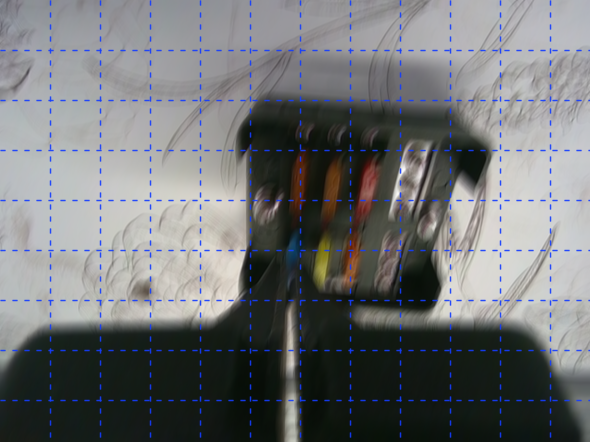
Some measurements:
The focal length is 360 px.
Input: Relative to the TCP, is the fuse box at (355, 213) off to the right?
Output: yes
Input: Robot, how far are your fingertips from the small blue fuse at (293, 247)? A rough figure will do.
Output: 1 centimeter
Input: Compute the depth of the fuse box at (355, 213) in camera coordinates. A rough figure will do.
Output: 15 centimeters
